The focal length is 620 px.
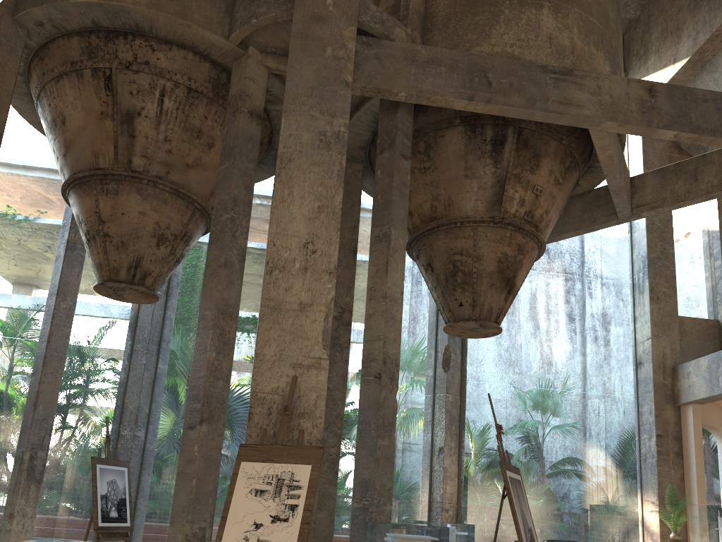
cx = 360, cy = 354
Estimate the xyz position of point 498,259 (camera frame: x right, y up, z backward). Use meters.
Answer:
(1.84, 1.27, -8.25)

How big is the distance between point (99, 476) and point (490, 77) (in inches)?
271

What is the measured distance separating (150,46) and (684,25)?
967cm

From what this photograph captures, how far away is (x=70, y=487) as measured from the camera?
3441 centimetres

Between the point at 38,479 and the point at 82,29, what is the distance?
5996 mm

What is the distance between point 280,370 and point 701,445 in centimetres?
876

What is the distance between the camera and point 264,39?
7381mm

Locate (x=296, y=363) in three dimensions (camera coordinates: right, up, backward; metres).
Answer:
(-0.54, -0.07, -5.21)

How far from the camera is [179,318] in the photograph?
43207 mm

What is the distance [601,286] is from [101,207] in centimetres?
5170

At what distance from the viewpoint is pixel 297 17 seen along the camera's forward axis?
5.99 metres

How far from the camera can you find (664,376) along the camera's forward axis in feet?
37.1

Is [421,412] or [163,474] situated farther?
[421,412]

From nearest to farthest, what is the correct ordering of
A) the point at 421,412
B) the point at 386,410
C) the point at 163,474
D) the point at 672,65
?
the point at 386,410
the point at 672,65
the point at 163,474
the point at 421,412

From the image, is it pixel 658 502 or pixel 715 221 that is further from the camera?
pixel 715 221

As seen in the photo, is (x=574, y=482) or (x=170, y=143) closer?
(x=170, y=143)

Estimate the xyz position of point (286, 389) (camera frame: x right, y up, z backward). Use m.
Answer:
(-0.62, -0.29, -5.14)

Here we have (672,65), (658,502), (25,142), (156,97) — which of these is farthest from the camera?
(25,142)

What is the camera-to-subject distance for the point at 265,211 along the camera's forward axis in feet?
152

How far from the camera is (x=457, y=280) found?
838cm

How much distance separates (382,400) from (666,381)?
7.07m

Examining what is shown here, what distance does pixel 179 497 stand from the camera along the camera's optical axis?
6.31 meters

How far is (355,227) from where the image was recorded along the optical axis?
9398 mm
